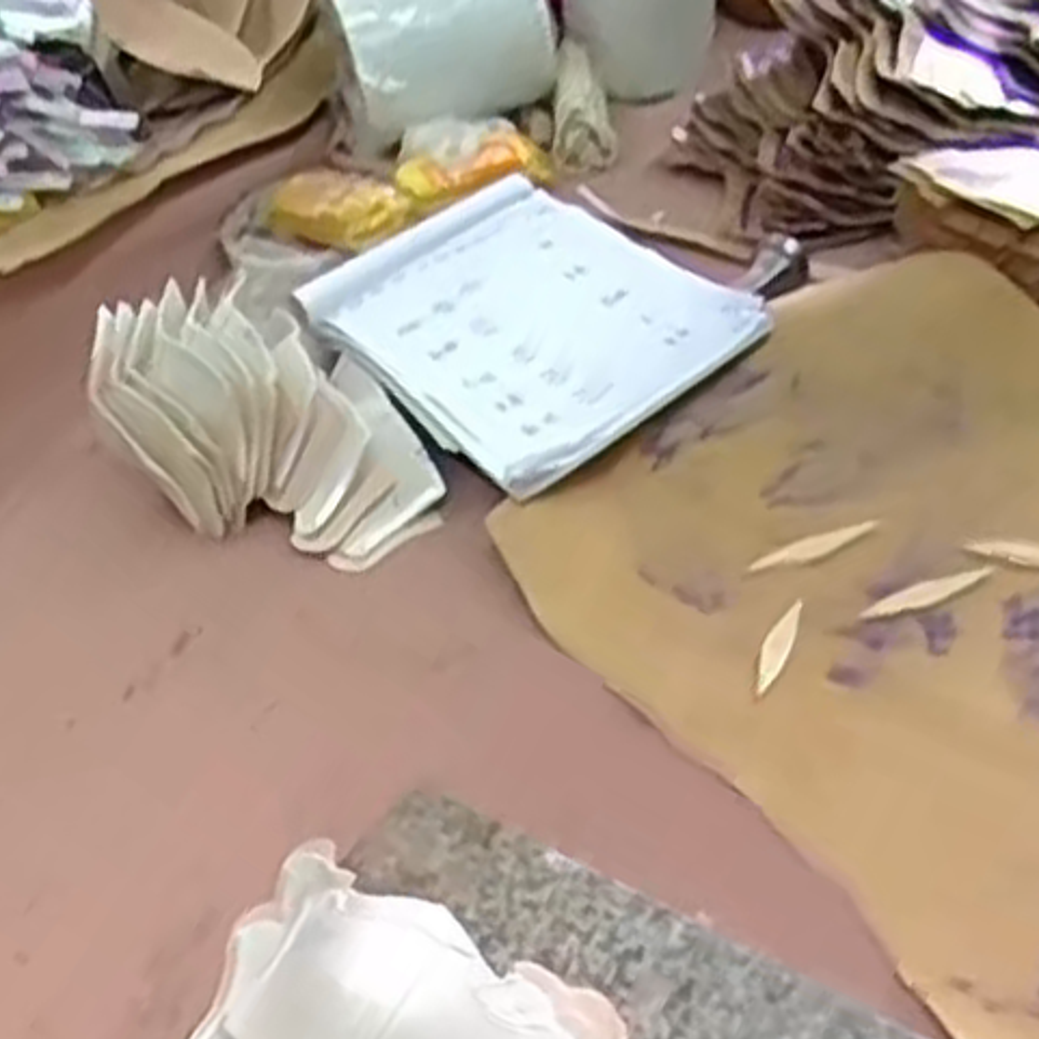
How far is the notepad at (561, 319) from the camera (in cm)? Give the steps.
Endpoints: (297, 292), (768, 331)
True span: about 22.1 cm
Span in pixels = sqrt((768 - 297)^2 + (331 - 292)^2) = 473 px
Focal length: about 1450 px
Distance from the camera = focal length * true span / span in pixels = 1450 * 22.1 / 473 = 67.7 cm
